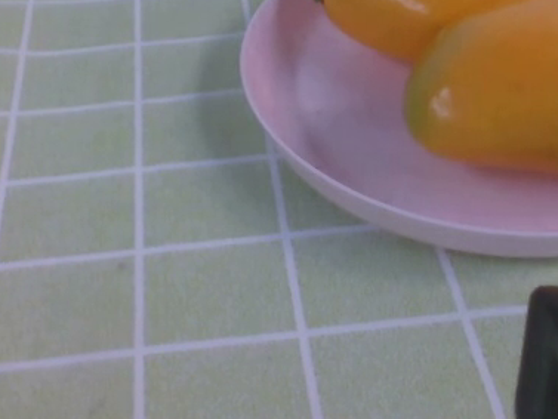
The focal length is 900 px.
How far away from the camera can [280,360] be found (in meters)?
0.262

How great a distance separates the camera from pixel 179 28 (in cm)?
38.8

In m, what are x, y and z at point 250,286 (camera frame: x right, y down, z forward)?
(-0.009, 0.024, 0.283)

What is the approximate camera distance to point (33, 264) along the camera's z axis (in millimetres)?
292

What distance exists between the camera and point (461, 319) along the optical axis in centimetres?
27.1

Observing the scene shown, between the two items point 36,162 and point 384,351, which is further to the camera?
point 36,162

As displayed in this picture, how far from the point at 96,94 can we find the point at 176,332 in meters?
0.126

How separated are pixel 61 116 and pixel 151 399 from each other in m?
0.138

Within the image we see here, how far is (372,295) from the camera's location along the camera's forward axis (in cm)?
27.9

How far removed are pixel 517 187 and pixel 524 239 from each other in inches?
1.72

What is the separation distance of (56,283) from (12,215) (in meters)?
0.038

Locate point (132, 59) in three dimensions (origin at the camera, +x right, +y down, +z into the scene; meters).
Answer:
(-0.061, -0.063, 0.372)

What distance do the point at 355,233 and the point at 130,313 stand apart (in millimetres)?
78

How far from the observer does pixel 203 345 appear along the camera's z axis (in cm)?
26.7

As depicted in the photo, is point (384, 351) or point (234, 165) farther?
point (234, 165)

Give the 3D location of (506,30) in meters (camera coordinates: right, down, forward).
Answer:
(0.070, -0.056, 0.279)

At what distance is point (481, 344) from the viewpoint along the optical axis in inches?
10.41

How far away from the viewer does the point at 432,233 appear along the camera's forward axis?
27.6 cm

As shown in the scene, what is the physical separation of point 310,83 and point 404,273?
3.95 inches

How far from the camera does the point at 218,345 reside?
267mm

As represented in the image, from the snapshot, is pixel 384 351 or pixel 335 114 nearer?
pixel 384 351
